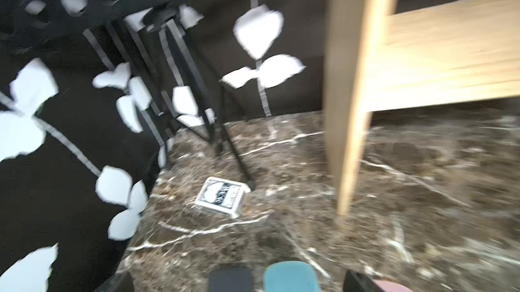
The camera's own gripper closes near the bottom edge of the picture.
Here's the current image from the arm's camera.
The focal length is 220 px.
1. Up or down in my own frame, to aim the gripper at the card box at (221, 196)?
Down.
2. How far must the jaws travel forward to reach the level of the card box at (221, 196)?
Roughly 29.1 centimeters.
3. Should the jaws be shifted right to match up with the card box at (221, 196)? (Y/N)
N
